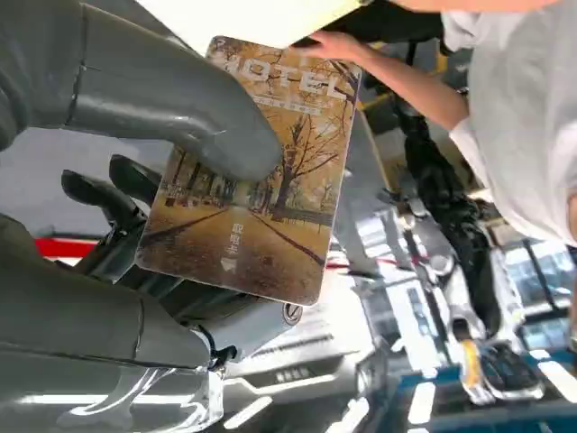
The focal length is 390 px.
depth of the spot at pixel (296, 24): 52 cm
lens-to-spot at pixel (187, 23) distance: 46 cm
the spot at pixel (513, 336) distance from lens: 183 cm
